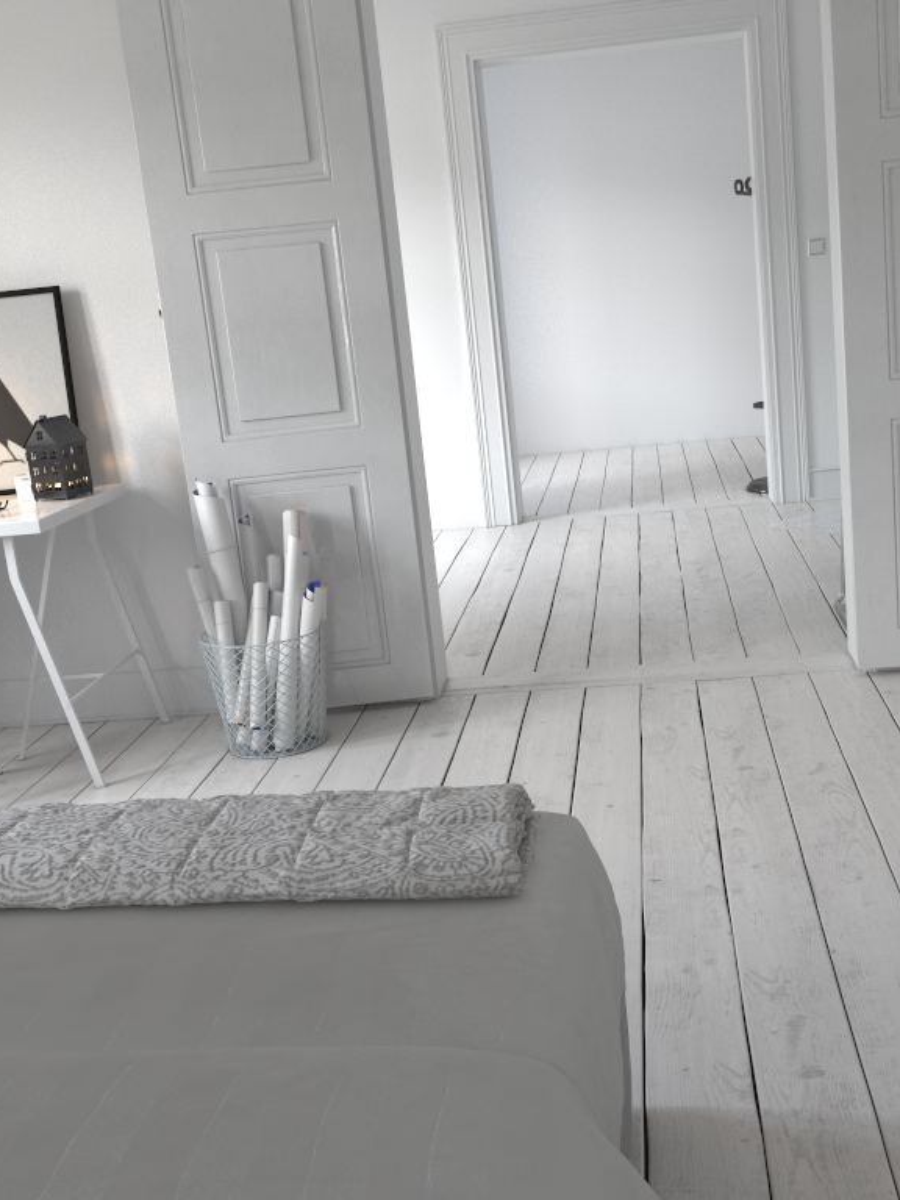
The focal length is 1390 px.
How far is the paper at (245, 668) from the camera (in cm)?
408.5
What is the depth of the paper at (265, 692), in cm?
407.4
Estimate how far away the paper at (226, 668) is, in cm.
407.7
